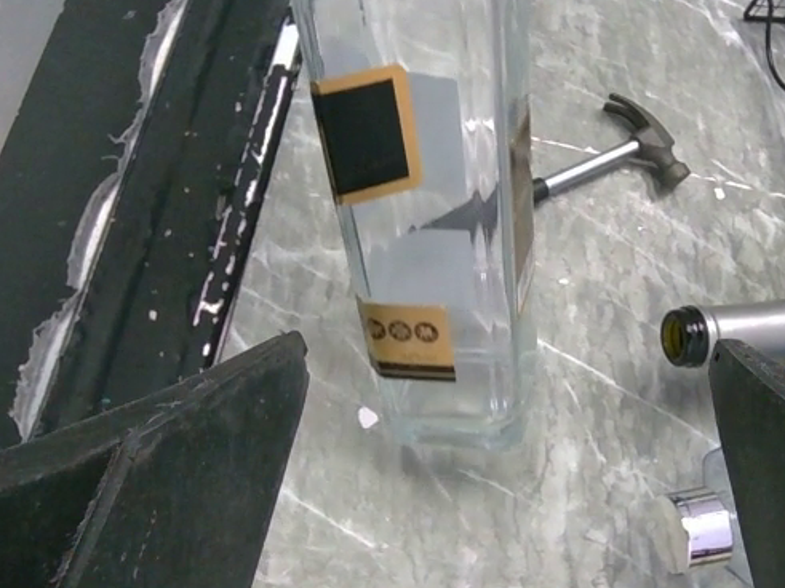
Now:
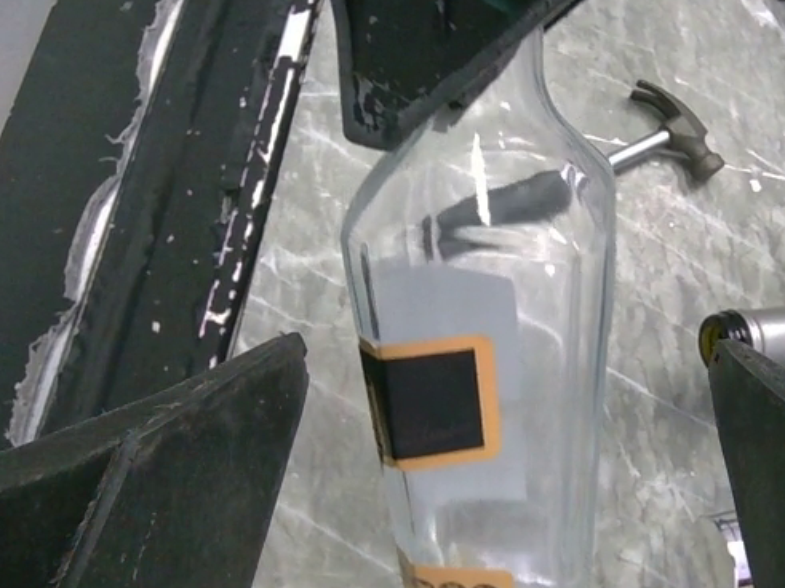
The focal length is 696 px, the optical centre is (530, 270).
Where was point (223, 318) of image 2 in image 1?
[216, 308]
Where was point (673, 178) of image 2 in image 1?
[642, 185]
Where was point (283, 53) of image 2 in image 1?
[277, 62]
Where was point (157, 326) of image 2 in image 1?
[154, 315]
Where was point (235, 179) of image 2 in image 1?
[230, 179]
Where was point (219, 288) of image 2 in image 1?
[213, 280]
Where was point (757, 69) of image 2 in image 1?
[722, 85]
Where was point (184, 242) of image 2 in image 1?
[181, 236]
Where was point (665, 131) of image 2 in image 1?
[635, 141]
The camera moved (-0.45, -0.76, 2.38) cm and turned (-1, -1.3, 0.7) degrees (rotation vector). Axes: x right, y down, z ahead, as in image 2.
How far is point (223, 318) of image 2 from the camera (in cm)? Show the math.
Same point in image 1: (216, 308)
Lens distortion: small
Corrected for the turn = (216, 308) rotated by (1, 1.3, -0.7) degrees = (235, 299)
Parallax in y = 299 - 318 = -19 px
Pixels from centre = 299 - 270 = 29 px
Depth = (focal length × move down - pixels from centre × move ahead) / parallax = (696 × (-0.76) - 29 × 2.38) / (-19) = (-528.96 - 69.02) / (-19) = -597.98 / (-19) = 31.5 cm
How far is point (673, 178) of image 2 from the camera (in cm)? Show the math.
Same point in image 1: (642, 185)
Lens distortion: small
Corrected for the turn = (642, 185) rotated by (1, 1.3, -0.7) degrees = (657, 171)
Parallax in x = 657 - 673 = -16 px
Pixels from centre = 657 - 530 = 127 px
Depth = (focal length × move right - pixels from centre × move ahead) / parallax = (696 × (-0.45) - 127 × 2.38) / (-16) = (-313.2 - 302.26) / (-16) = -615.46 / (-16) = 38.5 cm
